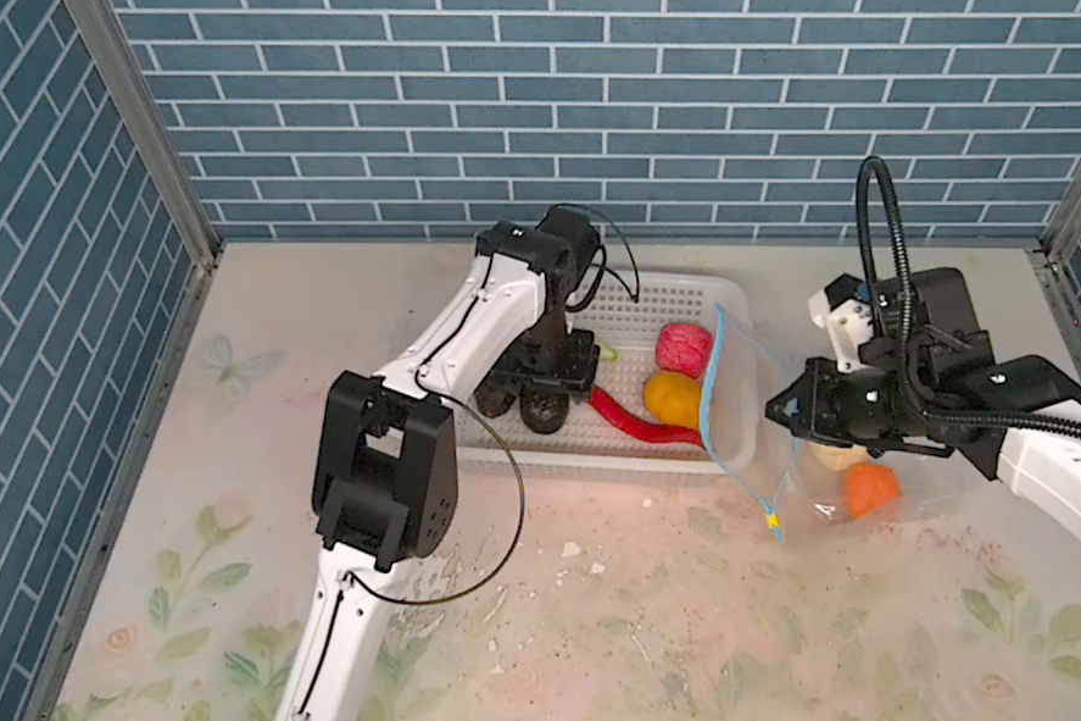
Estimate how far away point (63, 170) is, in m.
0.952
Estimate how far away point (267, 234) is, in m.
1.270
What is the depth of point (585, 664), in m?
0.875
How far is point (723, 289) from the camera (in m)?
1.053
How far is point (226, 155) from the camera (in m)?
1.155
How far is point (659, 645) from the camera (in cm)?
88.7
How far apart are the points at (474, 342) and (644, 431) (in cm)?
37.0
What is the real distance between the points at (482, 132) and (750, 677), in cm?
70.3
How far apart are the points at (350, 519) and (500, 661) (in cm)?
29.9
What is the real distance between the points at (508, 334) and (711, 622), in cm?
38.1
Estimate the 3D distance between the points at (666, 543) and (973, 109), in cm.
65.0
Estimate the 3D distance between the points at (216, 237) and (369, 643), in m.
0.787
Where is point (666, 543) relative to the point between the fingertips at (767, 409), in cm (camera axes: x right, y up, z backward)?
-8.6, -15.4, -11.6
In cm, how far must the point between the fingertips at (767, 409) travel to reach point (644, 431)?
21.2
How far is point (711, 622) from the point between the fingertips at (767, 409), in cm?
23.4
